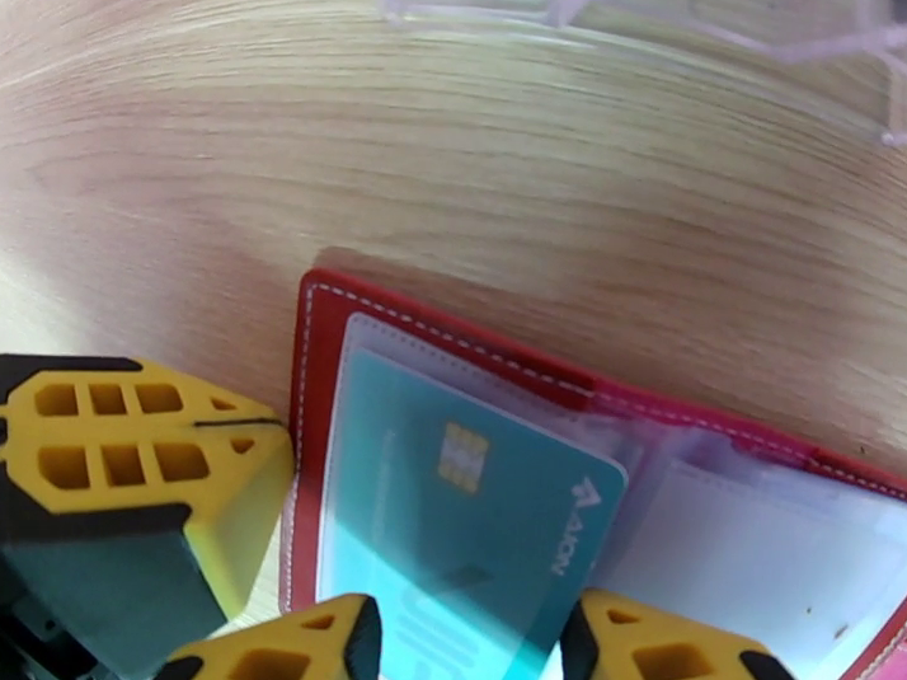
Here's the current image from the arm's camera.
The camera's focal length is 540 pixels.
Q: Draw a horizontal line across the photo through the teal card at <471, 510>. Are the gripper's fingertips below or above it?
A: below
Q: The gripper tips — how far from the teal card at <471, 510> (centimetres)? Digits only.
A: 2.1
